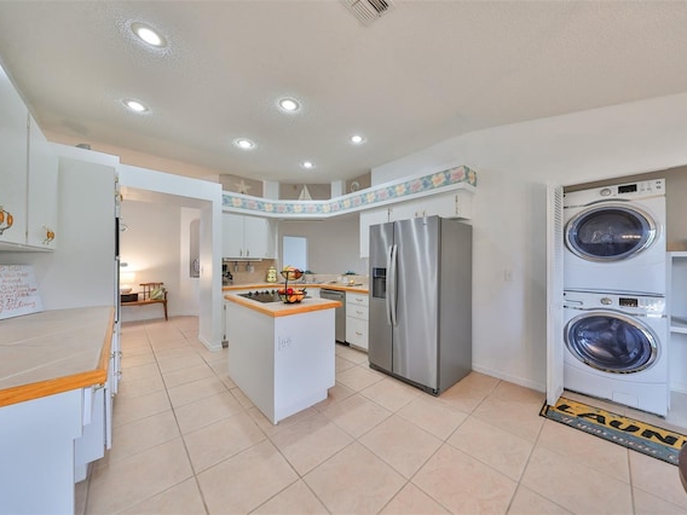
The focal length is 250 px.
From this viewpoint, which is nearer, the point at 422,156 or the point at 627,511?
the point at 627,511

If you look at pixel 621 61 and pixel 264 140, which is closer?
pixel 621 61

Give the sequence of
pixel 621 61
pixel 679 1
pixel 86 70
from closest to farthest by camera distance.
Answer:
pixel 679 1
pixel 621 61
pixel 86 70

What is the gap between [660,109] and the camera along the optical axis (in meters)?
1.90

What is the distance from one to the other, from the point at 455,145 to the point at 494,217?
40.2 inches

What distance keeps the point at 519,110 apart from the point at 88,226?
402 cm

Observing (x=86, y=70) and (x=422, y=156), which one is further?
(x=422, y=156)

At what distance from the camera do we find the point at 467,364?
2.71 m

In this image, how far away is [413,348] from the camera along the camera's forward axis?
2.47 meters

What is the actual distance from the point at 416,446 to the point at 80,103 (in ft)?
13.7

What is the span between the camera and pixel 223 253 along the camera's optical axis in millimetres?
4041

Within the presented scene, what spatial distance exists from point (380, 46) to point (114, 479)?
3.17 m

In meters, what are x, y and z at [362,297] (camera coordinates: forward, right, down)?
(3.37, 0.28, 0.55)

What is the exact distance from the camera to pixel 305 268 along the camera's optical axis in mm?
5047

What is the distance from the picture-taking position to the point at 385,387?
2487mm

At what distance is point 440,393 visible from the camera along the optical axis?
233 cm

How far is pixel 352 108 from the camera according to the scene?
2479 mm

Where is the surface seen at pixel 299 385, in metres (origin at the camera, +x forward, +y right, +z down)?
(2.09, -0.35, 1.05)

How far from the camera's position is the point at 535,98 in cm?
213

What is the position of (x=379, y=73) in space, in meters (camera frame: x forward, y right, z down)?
(1.98, 0.30, -1.46)

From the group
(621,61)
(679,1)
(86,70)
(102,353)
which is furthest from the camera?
(86,70)

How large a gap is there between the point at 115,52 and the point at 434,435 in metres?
3.62

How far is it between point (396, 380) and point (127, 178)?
12.2 feet
